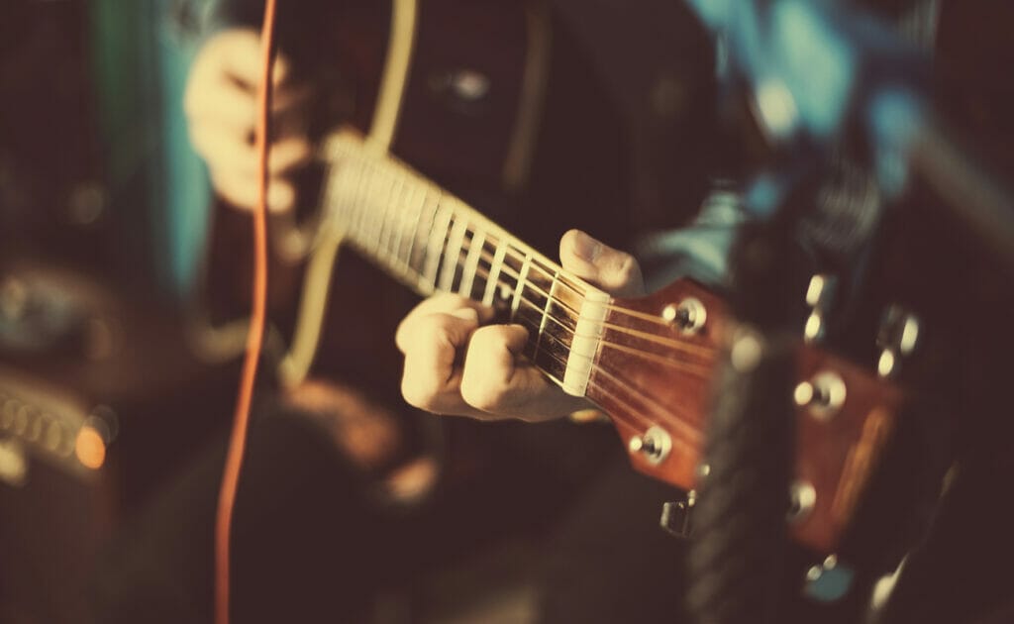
### What's the distance between the guitar neck at (461, 257) and the guitar headstock at (678, 405) (cm)?
13.4 cm

### Now find how far the tuning peg at (895, 339) is from pixel (585, 51). Report lengths in cm.
24.0 cm

### Depth estimate for the guitar neck, please. Report lengths in cm.
57.7 cm

